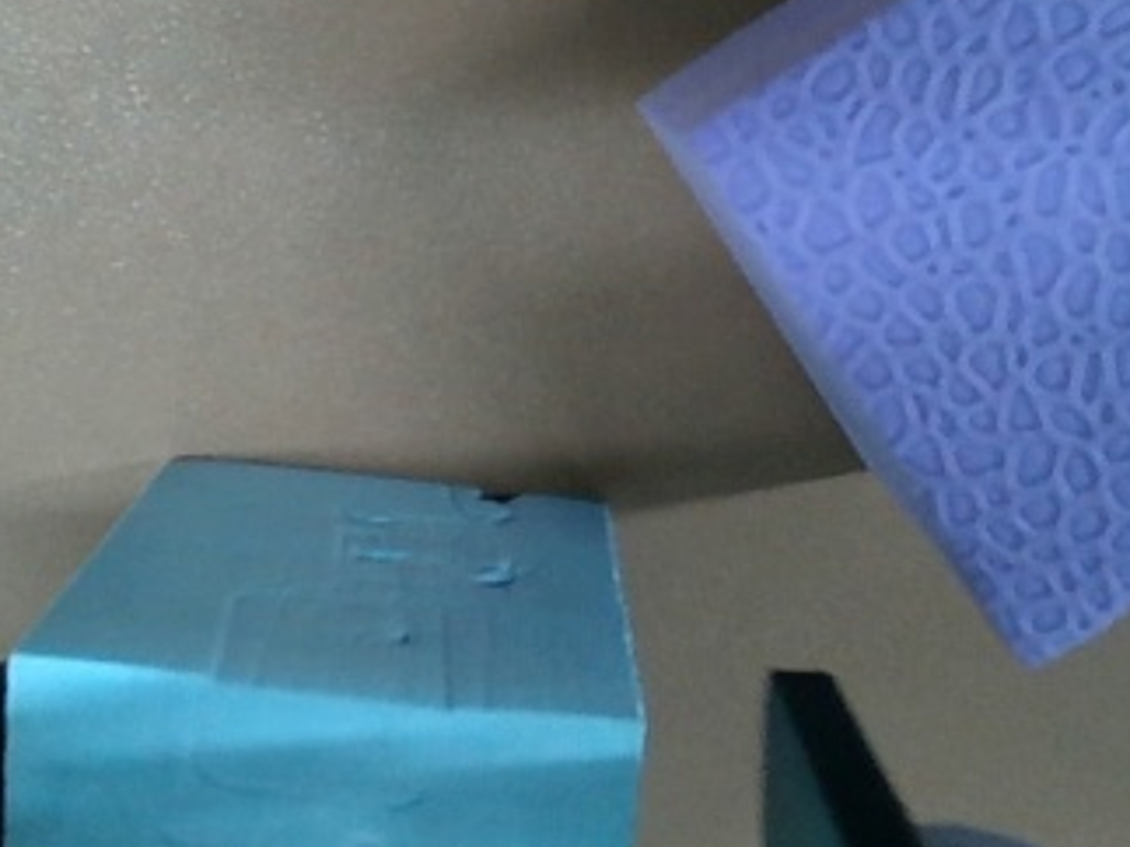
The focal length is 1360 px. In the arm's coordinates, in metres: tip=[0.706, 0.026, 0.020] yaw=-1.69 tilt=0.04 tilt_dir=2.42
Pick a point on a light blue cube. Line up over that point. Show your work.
Light blue cube: at (330, 792)
Where the gripper would land: (394, 755)
Gap right in the image ≈ -0.003 m
Gap up in the image ≈ 0.014 m (measured in the arm's xy plane; from this camera angle, the point appears below the landing spot)
Image right, in the arm's axes = (cos(yaw), sin(yaw)) = (cos(-1.69), sin(-1.69)) = (-0.119, -0.993)
Image up, in the arm's axes = (-sin(yaw), cos(yaw)) = (0.993, -0.119)
Move = gap right × image right + gap up × image up = -0.003 × (-0.119, -0.993) + 0.014 × (0.993, -0.119) = (0.014, 0.001) m
Target = tip + move = (0.706, 0.026) + (0.014, 0.001) = (0.720, 0.027) m
Distance to move = √(0.014² + 0.001²) = 0.014 m
Already lined up (within 0.02 m)? 0.014 < 0.02, so yes
